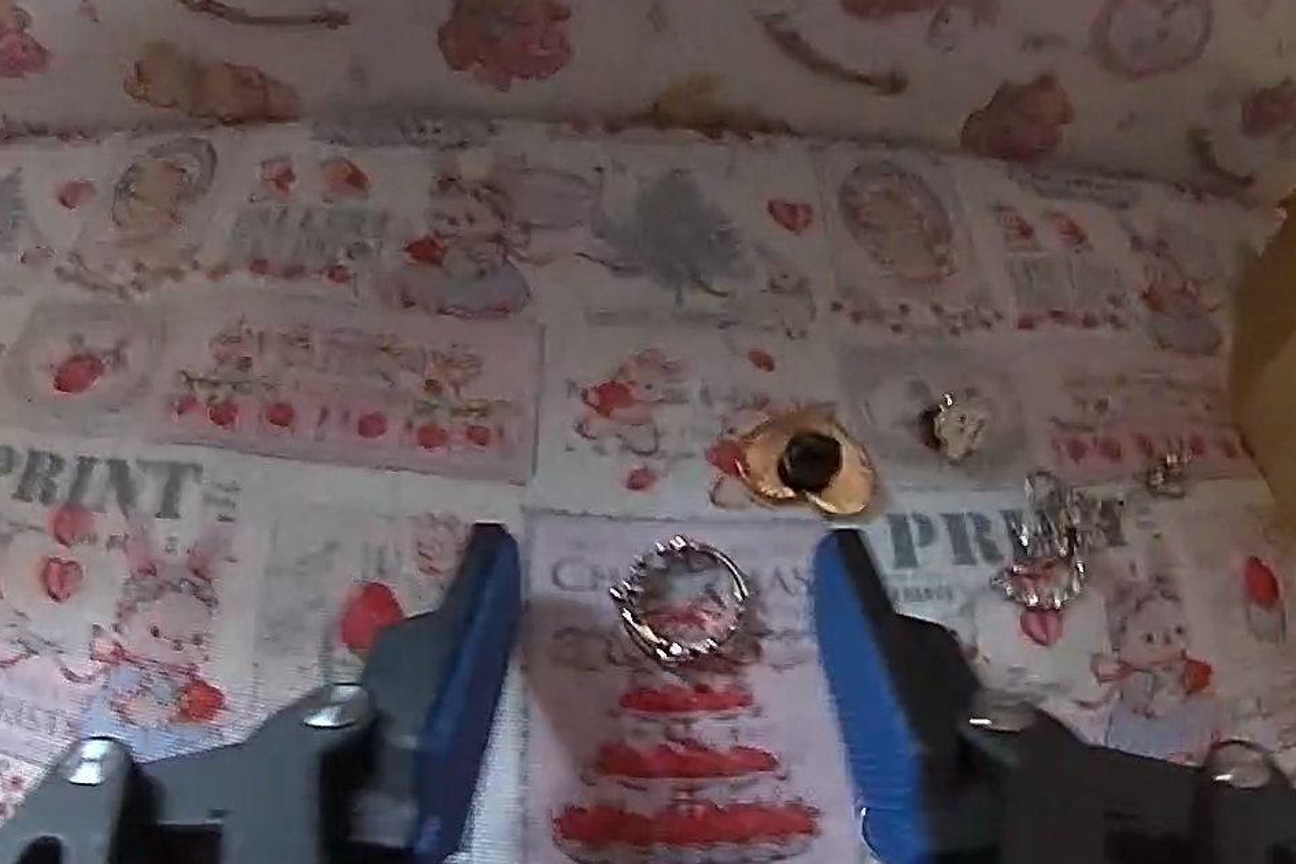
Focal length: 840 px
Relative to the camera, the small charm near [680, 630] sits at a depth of 13.0 centimeters.
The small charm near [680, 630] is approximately 2.1 centimeters in width.
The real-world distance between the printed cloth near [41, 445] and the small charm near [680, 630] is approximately 12.4 centimeters.
